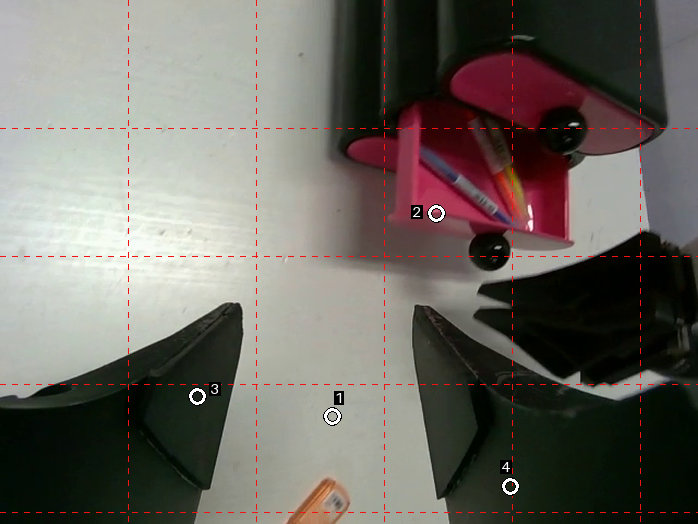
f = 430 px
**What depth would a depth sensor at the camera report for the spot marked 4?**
roughly 6.5 centimetres

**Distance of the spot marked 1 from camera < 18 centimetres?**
nope

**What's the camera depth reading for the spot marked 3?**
roughly 10.5 centimetres

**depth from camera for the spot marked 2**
roughly 28.0 centimetres

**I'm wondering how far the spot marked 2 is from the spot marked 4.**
roughly 22.8 centimetres

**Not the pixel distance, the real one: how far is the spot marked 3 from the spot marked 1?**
roughly 25.0 centimetres

